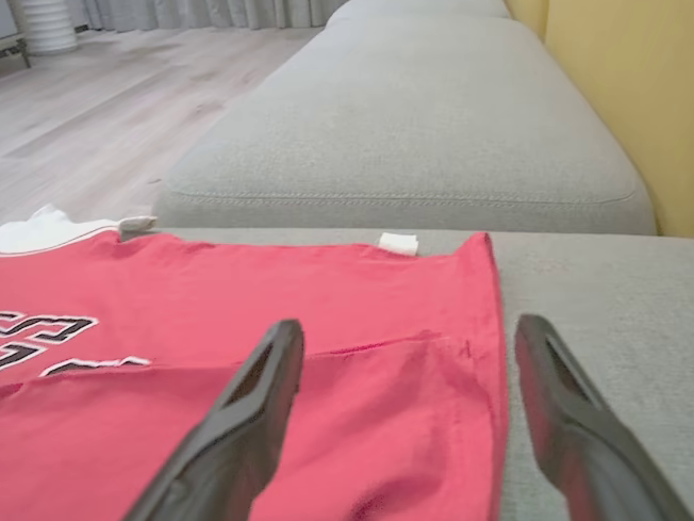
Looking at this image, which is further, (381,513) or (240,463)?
(381,513)

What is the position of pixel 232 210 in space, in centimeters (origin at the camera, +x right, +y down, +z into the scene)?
(-11.7, -5.1, 56.3)

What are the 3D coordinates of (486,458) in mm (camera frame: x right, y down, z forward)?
(52, 74, 188)

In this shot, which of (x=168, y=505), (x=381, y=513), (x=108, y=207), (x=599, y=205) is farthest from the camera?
(x=108, y=207)

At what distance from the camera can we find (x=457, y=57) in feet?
2.93

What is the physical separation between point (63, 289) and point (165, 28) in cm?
380.1

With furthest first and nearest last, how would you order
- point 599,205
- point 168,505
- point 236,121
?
point 236,121
point 599,205
point 168,505

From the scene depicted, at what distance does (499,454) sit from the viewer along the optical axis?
0.644ft

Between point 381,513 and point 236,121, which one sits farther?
point 236,121

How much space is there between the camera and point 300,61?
968 millimetres

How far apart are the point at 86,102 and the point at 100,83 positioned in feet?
1.04

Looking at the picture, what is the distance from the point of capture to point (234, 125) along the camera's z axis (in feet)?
2.21

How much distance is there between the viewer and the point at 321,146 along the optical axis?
59.9 centimetres

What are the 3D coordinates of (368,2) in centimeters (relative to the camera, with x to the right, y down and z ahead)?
(7.7, -85.2, 177.5)

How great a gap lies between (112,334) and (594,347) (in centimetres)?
25.3

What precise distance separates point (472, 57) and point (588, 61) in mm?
204

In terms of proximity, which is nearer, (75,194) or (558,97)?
(558,97)

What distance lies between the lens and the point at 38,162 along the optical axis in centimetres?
164.5

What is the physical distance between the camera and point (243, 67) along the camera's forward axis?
8.447ft

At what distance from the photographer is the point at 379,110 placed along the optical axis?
2.169 ft

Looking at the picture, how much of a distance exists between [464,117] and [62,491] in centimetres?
56.3

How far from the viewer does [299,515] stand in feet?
0.58

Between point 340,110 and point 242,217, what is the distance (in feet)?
0.68
